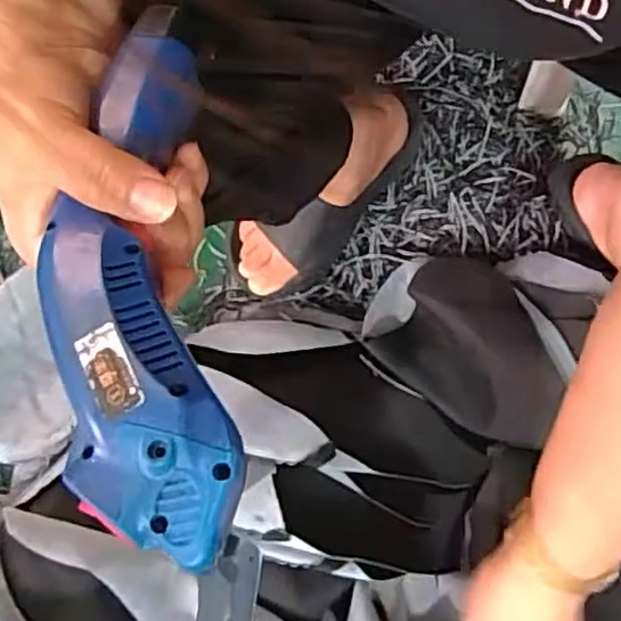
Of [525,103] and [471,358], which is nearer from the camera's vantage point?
[471,358]

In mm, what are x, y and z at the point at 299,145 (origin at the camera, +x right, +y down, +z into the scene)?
(-9, -138, 565)

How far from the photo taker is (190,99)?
29.5cm

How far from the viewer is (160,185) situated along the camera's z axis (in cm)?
25.0

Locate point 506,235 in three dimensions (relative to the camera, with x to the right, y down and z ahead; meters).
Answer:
(0.199, -0.080, 0.712)

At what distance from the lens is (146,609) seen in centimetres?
55.6

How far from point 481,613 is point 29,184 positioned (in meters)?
0.354

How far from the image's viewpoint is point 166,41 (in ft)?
0.930

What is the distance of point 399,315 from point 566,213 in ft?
0.654

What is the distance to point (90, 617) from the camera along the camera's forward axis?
585mm

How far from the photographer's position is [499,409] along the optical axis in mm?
645

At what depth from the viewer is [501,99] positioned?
2.443 ft

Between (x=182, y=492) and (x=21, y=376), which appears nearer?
(x=182, y=492)

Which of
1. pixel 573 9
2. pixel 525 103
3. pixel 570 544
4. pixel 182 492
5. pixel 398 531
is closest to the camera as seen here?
pixel 182 492

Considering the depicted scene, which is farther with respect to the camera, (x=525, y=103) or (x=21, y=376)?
(x=525, y=103)

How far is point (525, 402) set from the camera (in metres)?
0.638

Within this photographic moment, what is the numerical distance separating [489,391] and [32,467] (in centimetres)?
42.5

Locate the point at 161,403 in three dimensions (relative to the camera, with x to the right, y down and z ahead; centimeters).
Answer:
(-4.5, 2.6, 21.8)

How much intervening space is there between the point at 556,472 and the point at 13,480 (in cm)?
50.5

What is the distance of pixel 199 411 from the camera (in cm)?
22.0

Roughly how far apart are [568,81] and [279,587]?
0.557m

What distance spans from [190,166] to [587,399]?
9.07 inches

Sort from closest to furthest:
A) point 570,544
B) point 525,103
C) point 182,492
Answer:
point 182,492
point 570,544
point 525,103
